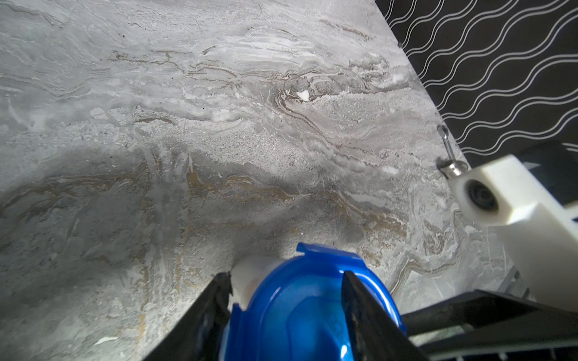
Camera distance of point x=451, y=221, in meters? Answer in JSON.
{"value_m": 0.310}
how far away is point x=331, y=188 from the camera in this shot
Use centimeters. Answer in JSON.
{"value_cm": 25.5}
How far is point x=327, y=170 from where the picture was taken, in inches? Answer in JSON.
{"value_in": 10.2}
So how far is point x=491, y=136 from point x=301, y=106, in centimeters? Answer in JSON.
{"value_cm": 35.5}
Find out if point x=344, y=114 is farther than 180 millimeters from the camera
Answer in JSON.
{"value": true}
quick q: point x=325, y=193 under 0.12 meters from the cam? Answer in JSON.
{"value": false}
